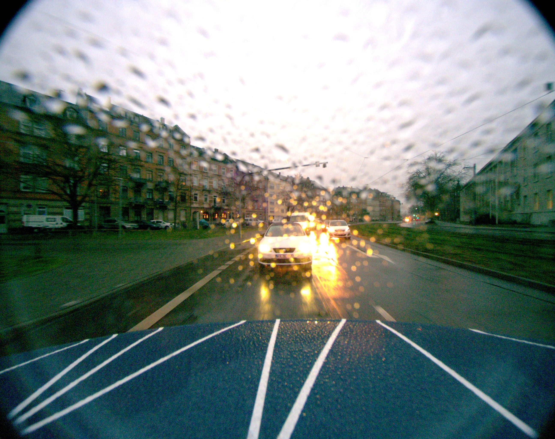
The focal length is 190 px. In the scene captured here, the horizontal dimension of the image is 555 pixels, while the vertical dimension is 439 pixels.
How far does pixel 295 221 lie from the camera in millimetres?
21143

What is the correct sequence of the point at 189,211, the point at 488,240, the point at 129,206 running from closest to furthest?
the point at 488,240 → the point at 129,206 → the point at 189,211

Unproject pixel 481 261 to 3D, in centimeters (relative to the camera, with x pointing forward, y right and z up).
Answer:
(650, 676, -132)

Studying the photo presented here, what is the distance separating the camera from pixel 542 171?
21.6m

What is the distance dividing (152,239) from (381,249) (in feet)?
51.0

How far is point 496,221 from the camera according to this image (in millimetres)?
24922

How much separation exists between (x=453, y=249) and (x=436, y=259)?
12.3 feet

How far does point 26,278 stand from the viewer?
553 centimetres

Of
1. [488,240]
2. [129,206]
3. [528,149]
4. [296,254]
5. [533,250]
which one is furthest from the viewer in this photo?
[129,206]

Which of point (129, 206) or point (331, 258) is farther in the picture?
point (129, 206)

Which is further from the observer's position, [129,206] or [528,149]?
[129,206]

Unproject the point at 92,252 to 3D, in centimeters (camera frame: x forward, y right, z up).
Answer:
(980, -935, -153)

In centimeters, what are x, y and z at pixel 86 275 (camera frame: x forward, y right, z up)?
(581, -573, -161)

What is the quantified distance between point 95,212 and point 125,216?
3.90 metres

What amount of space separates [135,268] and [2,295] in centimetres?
272

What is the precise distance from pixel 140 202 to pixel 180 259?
32728mm

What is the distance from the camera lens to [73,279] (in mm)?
5482

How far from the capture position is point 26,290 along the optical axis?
4639 millimetres

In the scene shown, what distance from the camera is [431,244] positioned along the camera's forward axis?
1087 cm

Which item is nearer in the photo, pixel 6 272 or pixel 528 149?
pixel 6 272

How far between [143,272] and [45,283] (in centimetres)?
211

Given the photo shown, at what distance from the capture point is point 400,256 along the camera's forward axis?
8144 millimetres

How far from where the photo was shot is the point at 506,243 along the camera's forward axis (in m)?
10.8
